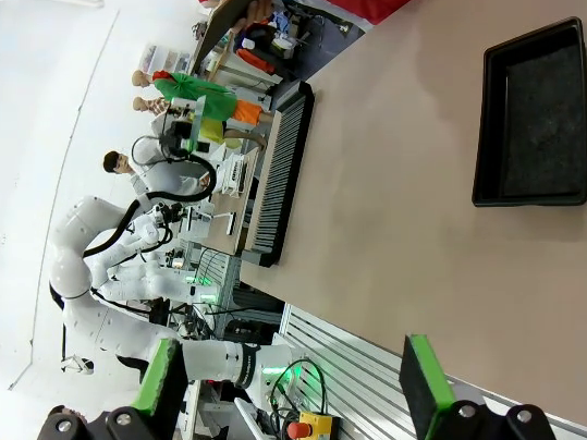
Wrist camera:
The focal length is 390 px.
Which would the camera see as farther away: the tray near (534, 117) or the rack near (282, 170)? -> the rack
